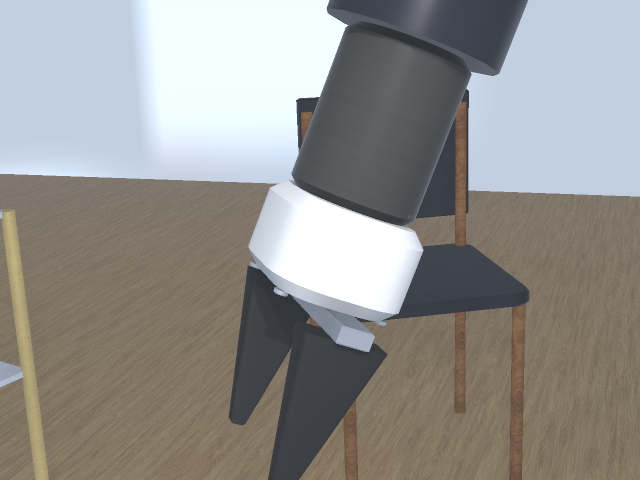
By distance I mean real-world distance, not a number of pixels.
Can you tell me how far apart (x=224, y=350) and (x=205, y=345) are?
0.081 m

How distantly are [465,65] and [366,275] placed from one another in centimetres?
7.7

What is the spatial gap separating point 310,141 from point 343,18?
4.6cm

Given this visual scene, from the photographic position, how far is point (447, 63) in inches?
12.00

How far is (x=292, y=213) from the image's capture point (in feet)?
1.008

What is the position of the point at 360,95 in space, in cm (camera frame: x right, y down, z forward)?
(1.3, -4.6, 30.5)

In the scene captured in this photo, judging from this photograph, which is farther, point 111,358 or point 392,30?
point 111,358

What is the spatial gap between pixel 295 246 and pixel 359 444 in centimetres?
213.0

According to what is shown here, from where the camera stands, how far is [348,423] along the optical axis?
6.670 ft

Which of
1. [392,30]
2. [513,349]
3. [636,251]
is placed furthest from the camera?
[636,251]

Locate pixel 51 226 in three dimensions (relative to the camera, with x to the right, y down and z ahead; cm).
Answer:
(-130.5, -6.6, 463.0)

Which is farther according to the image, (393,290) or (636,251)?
(636,251)

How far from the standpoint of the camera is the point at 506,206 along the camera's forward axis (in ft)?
15.344

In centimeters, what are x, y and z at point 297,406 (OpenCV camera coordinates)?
(-0.7, 5.3, 30.1)

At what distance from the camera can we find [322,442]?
1.011ft

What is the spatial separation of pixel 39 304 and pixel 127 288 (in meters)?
0.332

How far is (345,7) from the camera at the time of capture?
30.3 cm

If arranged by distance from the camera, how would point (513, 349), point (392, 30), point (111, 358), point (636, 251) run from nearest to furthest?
1. point (392, 30)
2. point (513, 349)
3. point (111, 358)
4. point (636, 251)

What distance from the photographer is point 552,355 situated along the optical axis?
2866 millimetres

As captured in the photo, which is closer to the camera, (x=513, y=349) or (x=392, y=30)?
(x=392, y=30)

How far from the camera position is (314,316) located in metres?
0.313

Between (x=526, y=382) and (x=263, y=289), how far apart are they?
2437mm

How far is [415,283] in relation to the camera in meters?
2.117
